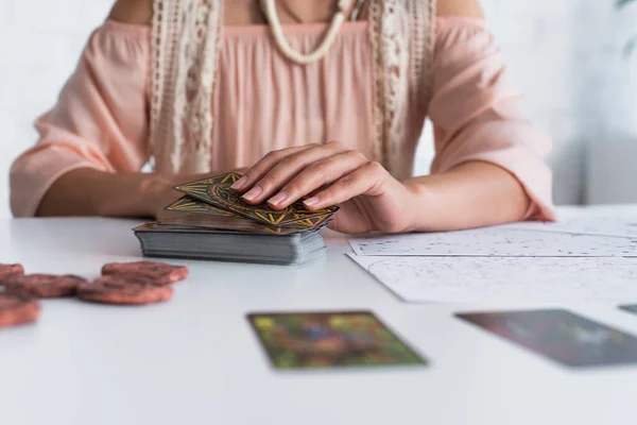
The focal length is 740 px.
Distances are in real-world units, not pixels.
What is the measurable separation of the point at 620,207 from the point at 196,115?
783mm

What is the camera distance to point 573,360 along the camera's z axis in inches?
15.8

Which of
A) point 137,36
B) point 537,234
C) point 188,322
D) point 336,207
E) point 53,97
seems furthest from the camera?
point 53,97

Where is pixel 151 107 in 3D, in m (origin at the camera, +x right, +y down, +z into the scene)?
(-0.31, -0.19, 1.38)

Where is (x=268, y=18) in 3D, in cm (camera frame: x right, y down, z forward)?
(-9, -36, 137)

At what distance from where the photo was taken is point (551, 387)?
0.36 metres

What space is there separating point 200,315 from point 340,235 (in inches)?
16.8

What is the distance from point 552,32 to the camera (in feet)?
9.43

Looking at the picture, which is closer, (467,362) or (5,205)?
(467,362)

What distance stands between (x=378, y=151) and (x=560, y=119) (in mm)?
1785

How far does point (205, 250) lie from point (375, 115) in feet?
2.41

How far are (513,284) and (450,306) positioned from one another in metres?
0.10

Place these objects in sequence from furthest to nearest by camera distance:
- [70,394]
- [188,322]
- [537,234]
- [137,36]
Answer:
[137,36]
[537,234]
[188,322]
[70,394]

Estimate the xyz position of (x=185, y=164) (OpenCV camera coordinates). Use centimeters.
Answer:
(-25, -9, 139)

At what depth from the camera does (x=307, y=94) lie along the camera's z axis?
1.39 meters

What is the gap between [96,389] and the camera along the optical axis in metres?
0.36

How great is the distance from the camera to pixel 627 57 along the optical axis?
2.91 metres

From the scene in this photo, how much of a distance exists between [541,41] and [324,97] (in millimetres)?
1772

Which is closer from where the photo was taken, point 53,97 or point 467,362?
point 467,362

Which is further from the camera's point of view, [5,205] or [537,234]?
[5,205]

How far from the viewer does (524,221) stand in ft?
3.70

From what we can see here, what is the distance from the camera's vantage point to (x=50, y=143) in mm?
1268

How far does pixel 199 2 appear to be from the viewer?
137 cm
